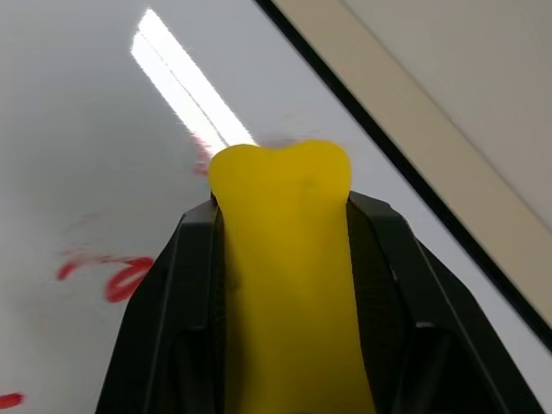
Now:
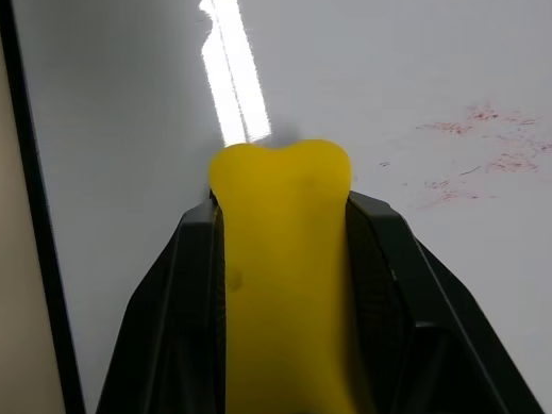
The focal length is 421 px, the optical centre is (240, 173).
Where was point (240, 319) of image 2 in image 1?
moved
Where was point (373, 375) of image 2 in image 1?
on the gripper
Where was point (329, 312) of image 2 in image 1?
moved
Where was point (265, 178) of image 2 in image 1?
moved
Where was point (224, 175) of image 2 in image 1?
moved
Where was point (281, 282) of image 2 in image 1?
moved
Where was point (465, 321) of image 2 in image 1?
on the gripper
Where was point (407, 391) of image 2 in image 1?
on the gripper
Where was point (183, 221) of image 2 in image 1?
on the gripper
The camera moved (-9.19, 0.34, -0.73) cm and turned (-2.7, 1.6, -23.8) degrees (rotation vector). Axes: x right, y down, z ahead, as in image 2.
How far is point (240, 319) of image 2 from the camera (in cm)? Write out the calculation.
In image 1: it moved, so can't triangulate
Depth: about 8.3 cm
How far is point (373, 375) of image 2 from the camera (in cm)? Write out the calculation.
In image 1: it moves with the camera, so can't triangulate
Depth: about 7.3 cm
